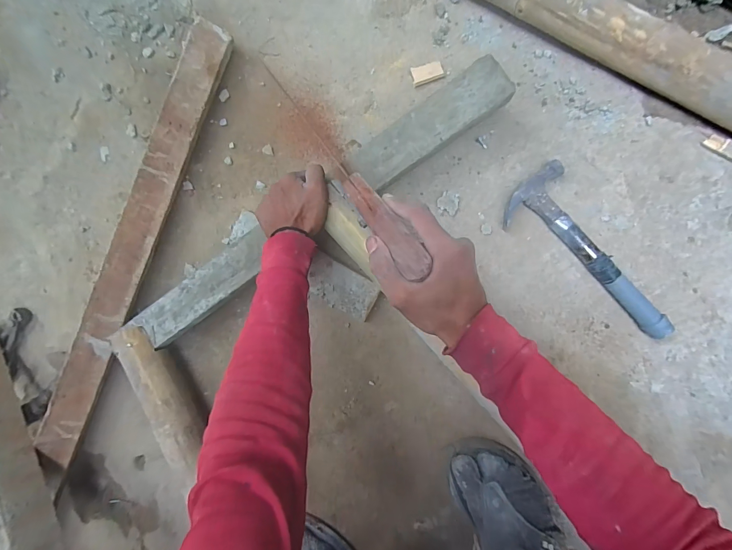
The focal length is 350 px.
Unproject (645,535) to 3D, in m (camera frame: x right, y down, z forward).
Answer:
(0.192, 0.179, 0.239)

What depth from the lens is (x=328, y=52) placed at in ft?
1.84

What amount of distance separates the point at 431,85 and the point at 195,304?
0.48m

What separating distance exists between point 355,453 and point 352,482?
4.5 centimetres

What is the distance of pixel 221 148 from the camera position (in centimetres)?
58.2

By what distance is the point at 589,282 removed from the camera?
0.49m

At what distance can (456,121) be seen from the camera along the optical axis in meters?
0.44

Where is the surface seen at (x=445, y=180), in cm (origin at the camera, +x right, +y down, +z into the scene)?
(12.0, -14.3, 52.5)

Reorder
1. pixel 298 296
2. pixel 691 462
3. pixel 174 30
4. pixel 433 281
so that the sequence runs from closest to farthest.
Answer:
1. pixel 433 281
2. pixel 298 296
3. pixel 691 462
4. pixel 174 30

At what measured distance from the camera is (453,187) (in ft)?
1.71

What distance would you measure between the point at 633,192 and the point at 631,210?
25mm

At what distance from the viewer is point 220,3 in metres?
0.59

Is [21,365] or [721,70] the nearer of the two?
[721,70]

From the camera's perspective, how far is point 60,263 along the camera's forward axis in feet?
2.04

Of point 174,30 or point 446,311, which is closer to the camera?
point 446,311

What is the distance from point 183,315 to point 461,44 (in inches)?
23.15

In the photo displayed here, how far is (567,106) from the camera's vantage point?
496mm

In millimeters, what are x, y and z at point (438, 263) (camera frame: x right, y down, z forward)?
(62, -10, 296)

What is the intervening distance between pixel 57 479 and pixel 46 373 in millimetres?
183

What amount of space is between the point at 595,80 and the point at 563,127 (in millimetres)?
81

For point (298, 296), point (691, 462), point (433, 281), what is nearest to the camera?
point (433, 281)

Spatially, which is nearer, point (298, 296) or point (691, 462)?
point (298, 296)

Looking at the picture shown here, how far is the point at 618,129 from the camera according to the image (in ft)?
1.58
